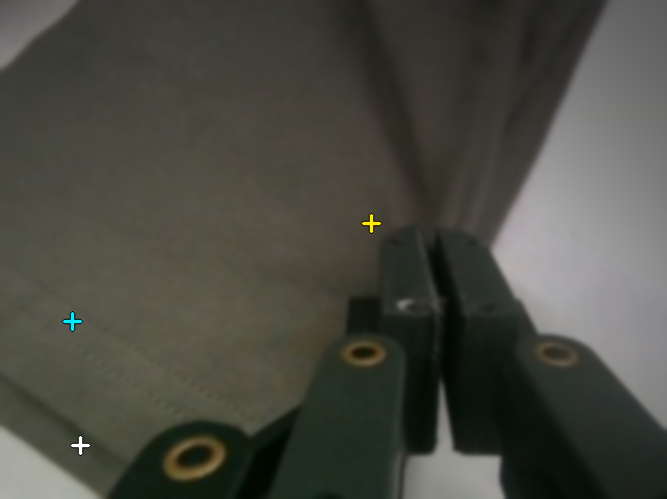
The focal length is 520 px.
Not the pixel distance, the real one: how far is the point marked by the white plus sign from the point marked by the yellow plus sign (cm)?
7.0
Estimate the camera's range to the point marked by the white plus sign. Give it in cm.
10.1
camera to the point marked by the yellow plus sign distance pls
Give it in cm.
11.3
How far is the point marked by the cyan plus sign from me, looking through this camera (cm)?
11.7
